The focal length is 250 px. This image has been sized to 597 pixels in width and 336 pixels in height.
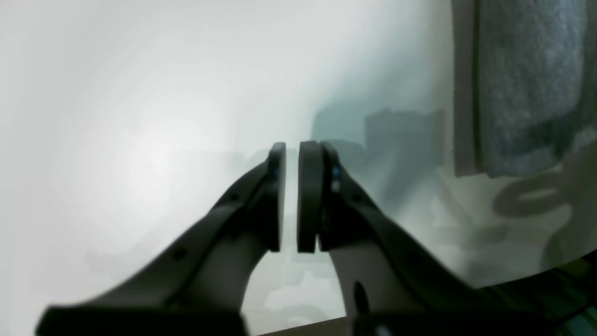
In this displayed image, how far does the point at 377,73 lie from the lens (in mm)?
154

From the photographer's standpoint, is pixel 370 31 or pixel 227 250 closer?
pixel 227 250

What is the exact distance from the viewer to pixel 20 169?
0.152m

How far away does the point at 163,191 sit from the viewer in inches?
6.50

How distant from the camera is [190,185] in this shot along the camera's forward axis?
16.5cm

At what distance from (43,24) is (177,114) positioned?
0.256 ft

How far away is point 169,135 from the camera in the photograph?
0.502 feet

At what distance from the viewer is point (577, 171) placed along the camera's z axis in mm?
190

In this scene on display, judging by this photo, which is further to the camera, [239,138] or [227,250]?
[239,138]

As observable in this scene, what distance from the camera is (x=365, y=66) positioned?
15.2 centimetres

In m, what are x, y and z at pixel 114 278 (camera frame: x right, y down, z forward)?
(-0.139, 0.080, 0.185)

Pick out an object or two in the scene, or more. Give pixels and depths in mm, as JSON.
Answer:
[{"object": "white table", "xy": [117, 116], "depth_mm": 147}]

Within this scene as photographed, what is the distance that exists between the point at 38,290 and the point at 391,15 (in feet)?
1.000

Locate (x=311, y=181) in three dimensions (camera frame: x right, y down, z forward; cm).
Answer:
(0.3, 0.4, 9.2)

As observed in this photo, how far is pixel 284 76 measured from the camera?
0.149 metres

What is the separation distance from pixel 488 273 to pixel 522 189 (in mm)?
80

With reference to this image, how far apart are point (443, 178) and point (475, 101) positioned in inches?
2.19

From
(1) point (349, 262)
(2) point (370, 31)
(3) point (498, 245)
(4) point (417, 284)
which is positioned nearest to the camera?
(4) point (417, 284)
